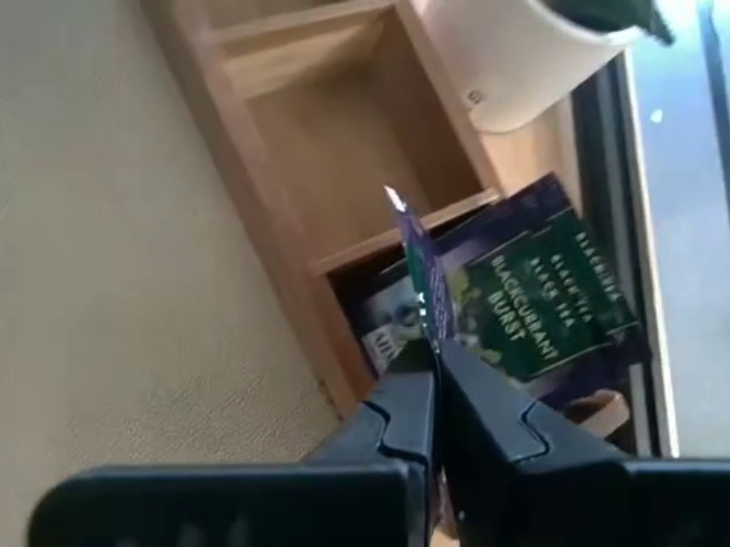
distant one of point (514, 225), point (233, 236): point (233, 236)
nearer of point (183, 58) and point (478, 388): point (478, 388)
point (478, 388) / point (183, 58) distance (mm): 159
